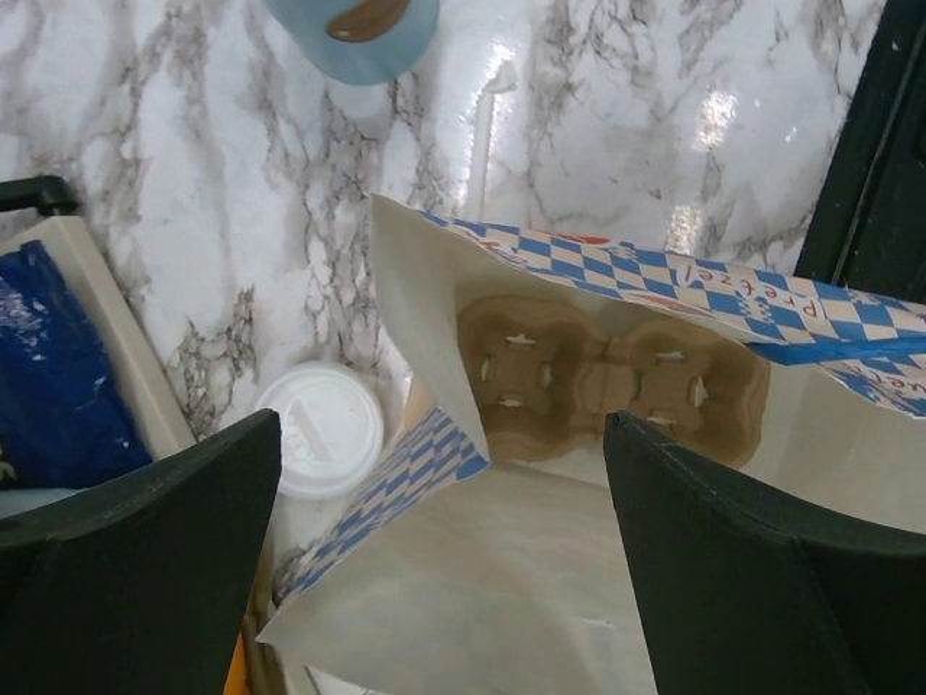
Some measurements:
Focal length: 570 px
From the camera's view, compared with the blue cup at (362, 42), is the blue packet at (68, 435) right or left? -> left
Is it true that advancing the gripper 35cm would make its fingertips overshoot the blue cup at (362, 42)? (Y/N) -> Y
Which direction in the image, down or up, should the blue cup at (362, 42) be moved toward the blue packet at (68, 435)? -> down
